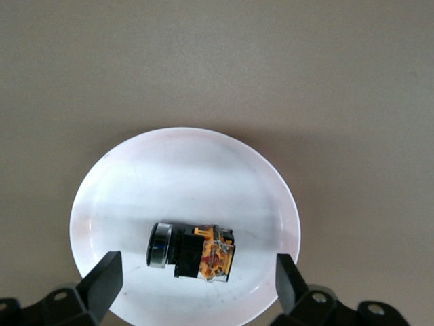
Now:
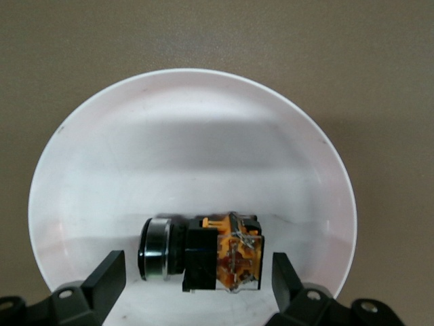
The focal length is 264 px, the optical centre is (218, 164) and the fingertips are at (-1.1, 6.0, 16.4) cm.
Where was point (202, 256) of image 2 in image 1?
[191, 254]
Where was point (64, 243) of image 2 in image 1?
[90, 233]
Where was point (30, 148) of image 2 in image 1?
[80, 165]
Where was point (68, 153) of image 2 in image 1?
[105, 171]
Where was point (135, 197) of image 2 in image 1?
[148, 206]
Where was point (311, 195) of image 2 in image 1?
[272, 220]
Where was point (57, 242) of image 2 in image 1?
[86, 232]
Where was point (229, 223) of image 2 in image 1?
[212, 233]
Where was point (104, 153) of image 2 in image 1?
[130, 172]
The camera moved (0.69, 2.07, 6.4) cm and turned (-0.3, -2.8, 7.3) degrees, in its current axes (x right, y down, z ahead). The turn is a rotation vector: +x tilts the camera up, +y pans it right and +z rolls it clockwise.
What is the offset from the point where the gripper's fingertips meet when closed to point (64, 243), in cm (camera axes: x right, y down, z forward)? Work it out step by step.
Same point in image 1: (90, 233)
Lens distortion: small
Corrected for the turn = (90, 233) rotated by (0.3, 2.8, -7.3) degrees = (115, 245)
Parallax in x = 115 − 64 = 51 px
Pixels from centre = 115 − 218 = -103 px
Depth = (focal length × move right − pixels from centre × move ahead) ÷ parallax = (264 × 0.69 − (-103) × 6.4) ÷ 51 = (182.16 − (-659.2)) ÷ 51 = 841.36 ÷ 51 = 16.5 cm
Right of the camera ≈ -9.8 cm
Down from the camera ≈ 5.0 cm
Offset = (right, down, depth) − fingertips = (-9.8, 5.0, 16.5) − (-1.1, 6.0, 16.4) = (-8.7, -1.0, 0.1) cm
Between the fingers? no
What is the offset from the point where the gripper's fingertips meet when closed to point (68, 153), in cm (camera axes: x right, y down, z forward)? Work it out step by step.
Same point in image 1: (105, 171)
Lens distortion: small
Corrected for the turn = (105, 171) rotated by (0.3, 2.8, -7.3) degrees = (122, 183)
Parallax in x = 122 − 68 = 54 px
Pixels from centre = 122 − 218 = -96 px
Depth = (focal length × move right − pixels from centre × move ahead) ÷ parallax = (264 × 0.69 − (-96) × 6.4) ÷ 54 = (182.16 − (-614.4)) ÷ 54 = 796.56 ÷ 54 = 14.8 cm
Right of the camera = (x − centre x) × depth ÷ focal length = (68 − 218) × 14.8 ÷ 264 = -8.4 cm
Down from the camera = (y − centre y) × depth ÷ focal length = (153 − 164) × 14.8 ÷ 264 = -0.6 cm
Offset = (right, down, depth) − fingertips = (-8.4, -0.6, 14.8) − (-1.1, 6.0, 16.4) = (-7.3, -6.6, -1.6) cm
Between the fingers? no
